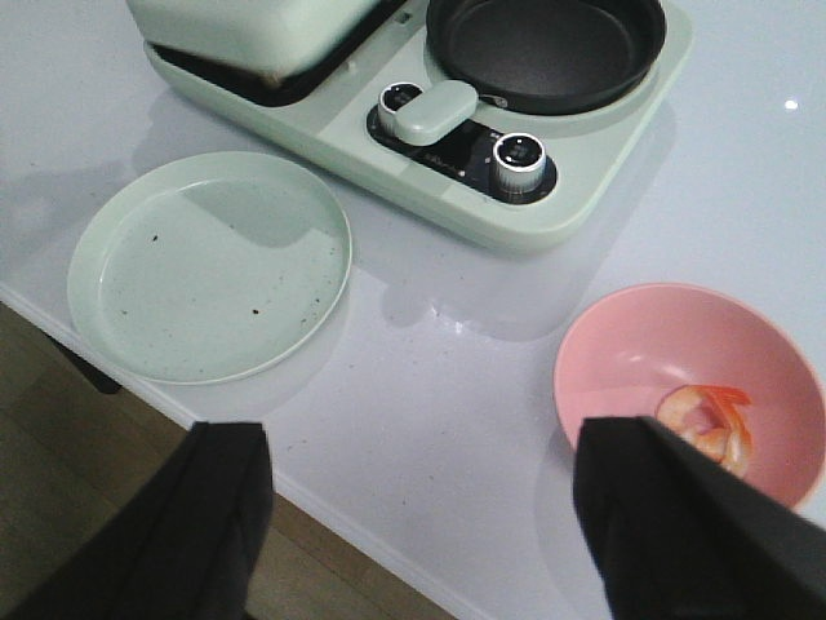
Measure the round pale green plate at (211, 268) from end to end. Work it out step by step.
Actual size ≈ 18.5 cm
Endpoints: (67, 286), (351, 250)
Apparent size = √((351 − 67)² + (286 − 250)²) = 286 px
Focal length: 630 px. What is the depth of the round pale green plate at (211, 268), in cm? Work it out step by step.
Distance from the camera = focal length × actual size / apparent size = 630 × 18.5 / 286 = 40.8 cm
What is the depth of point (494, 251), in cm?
44.3
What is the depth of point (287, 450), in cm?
37.3
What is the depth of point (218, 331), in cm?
40.9
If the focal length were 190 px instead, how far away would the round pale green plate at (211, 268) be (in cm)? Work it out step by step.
Distance from the camera = focal length × actual size / apparent size = 190 × 18.5 / 286 = 12.3 cm
